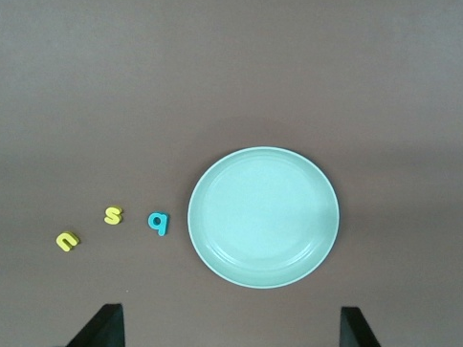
(1) depth from camera for the blue plate near x=262, y=216
Solution: 0.507 m
(2) Do I correct left or right to get aligned with the blue plate near x=262, y=216?
Solution: Right
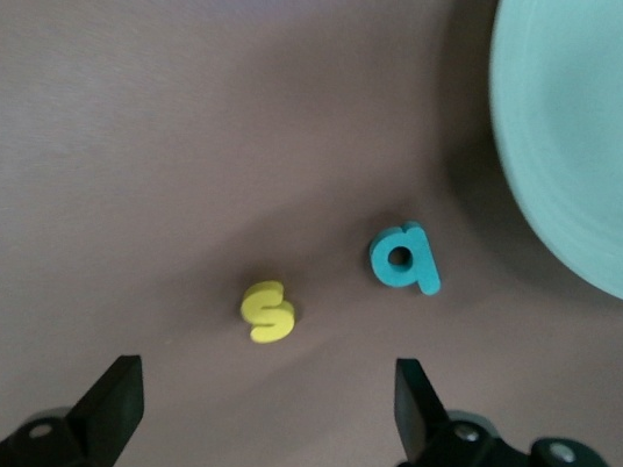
(3) depth from camera for the blue plate near x=582, y=48
Solution: 0.165 m
(4) Do I correct left or right to get aligned with the blue plate near x=582, y=48?
Solution: Right
